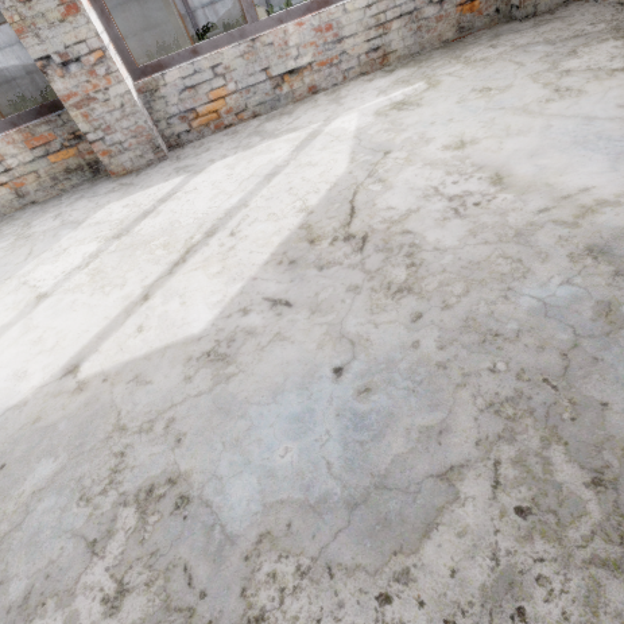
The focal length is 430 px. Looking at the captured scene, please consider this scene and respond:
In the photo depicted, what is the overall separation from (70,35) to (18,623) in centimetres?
405

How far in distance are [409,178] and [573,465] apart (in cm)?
199

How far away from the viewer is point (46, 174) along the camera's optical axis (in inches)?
173

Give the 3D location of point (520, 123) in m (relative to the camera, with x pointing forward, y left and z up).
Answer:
(2.87, -1.44, 1.31)

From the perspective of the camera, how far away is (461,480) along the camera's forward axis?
145cm

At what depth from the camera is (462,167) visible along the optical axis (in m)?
2.71

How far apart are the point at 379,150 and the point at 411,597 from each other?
111 inches

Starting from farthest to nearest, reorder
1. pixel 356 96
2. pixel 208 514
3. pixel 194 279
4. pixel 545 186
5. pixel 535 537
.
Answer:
pixel 356 96
pixel 194 279
pixel 545 186
pixel 208 514
pixel 535 537

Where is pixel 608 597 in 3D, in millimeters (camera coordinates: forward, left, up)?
(1150, -771, -737)

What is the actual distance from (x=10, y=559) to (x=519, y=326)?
2.22 m

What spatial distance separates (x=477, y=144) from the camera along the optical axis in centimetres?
284

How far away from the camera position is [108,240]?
3.45 metres

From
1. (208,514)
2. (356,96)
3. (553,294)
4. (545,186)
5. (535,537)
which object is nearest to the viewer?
(535,537)

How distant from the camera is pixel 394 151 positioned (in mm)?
3114

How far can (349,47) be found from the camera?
4.23 meters

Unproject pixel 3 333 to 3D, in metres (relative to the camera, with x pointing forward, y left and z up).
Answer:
(2.93, 2.05, -0.13)

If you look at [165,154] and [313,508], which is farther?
[165,154]

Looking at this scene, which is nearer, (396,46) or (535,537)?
(535,537)

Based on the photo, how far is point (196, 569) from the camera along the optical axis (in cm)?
152

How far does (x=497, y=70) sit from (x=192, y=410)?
368cm

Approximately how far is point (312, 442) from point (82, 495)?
99cm

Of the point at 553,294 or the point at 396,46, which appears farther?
the point at 396,46

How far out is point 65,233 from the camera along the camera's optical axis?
12.4 ft
